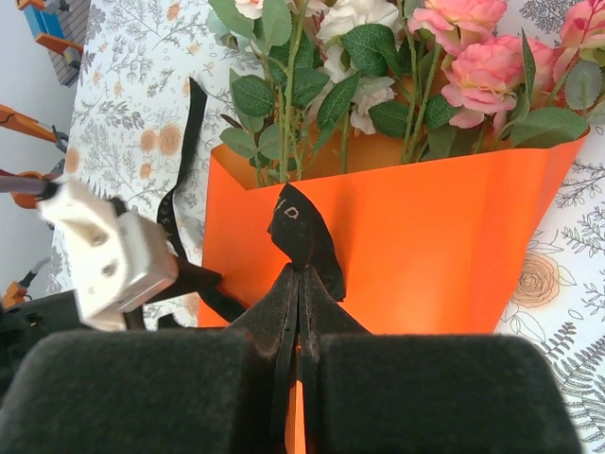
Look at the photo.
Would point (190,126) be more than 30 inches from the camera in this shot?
nope
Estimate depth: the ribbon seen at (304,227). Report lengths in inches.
about 5.7 inches
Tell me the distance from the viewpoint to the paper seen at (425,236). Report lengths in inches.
about 9.2 inches
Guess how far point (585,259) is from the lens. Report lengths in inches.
about 9.9 inches
